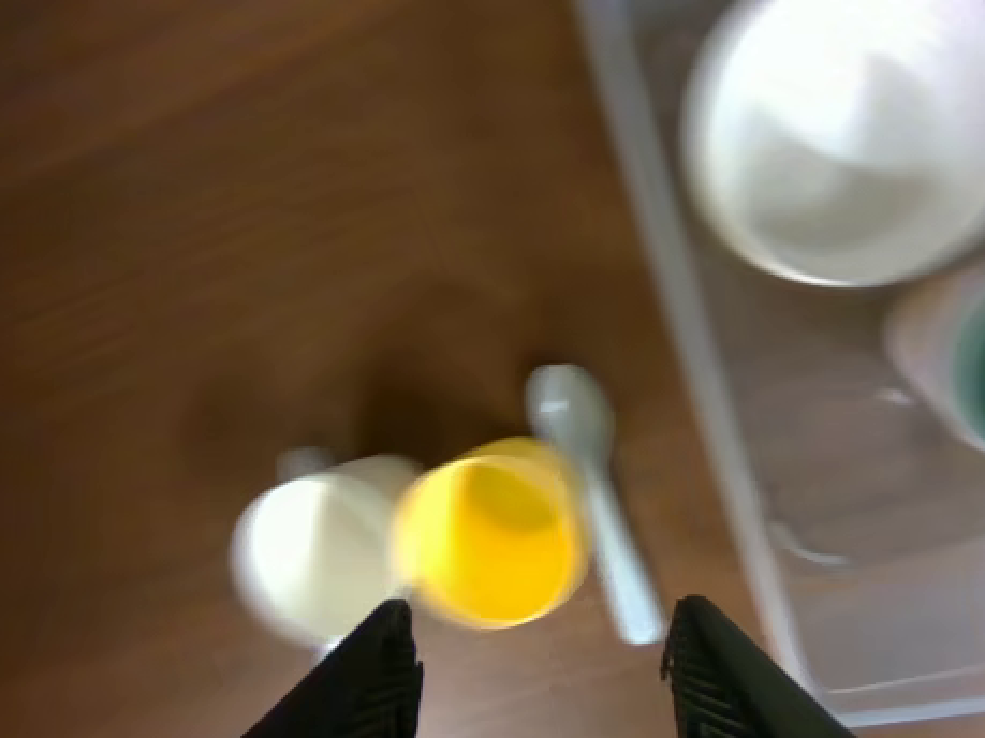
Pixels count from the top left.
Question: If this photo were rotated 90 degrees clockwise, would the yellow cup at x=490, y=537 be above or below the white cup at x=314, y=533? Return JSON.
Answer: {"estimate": "below"}

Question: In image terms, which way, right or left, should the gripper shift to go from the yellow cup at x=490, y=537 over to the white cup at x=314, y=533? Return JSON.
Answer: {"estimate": "left"}

